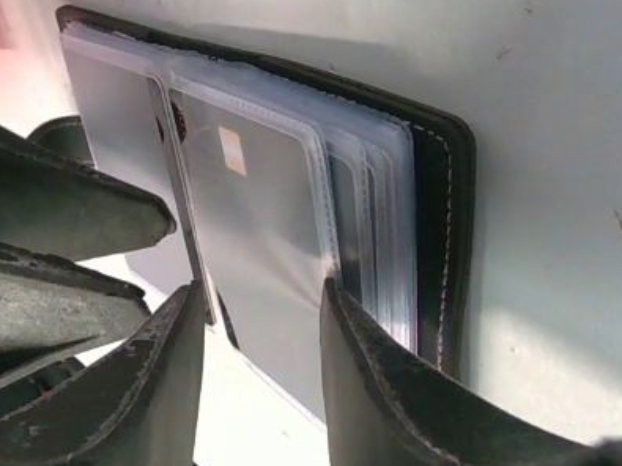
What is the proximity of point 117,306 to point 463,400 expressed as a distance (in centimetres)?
9.5

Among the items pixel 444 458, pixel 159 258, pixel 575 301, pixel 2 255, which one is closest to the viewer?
pixel 444 458

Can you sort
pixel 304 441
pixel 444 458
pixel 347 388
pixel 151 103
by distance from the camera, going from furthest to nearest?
pixel 304 441, pixel 151 103, pixel 347 388, pixel 444 458

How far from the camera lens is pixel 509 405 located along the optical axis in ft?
0.497

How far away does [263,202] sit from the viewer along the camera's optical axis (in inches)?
6.20

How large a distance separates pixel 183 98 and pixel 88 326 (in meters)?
0.060

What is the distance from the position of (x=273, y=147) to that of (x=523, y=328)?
0.063 meters

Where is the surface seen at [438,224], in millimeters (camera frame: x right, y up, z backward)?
(24, 2, -129)

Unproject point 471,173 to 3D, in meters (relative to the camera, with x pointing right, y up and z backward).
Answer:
(0.029, 0.011, -0.125)

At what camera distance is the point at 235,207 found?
0.168m

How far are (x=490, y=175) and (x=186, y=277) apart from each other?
0.117 m

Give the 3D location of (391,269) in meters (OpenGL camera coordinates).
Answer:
(0.016, -0.007, -0.136)

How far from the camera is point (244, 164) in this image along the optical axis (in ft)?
0.511

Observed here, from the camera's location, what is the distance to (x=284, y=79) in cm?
15.0

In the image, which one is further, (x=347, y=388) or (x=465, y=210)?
(x=465, y=210)

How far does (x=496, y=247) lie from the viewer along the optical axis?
13.1cm

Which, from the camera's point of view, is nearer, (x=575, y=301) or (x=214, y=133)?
(x=575, y=301)

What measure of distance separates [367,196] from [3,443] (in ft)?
0.268

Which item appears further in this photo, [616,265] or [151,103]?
[151,103]

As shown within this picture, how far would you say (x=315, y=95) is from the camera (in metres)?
0.141

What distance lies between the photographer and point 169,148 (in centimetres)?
18.2

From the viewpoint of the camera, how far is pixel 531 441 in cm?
7.1
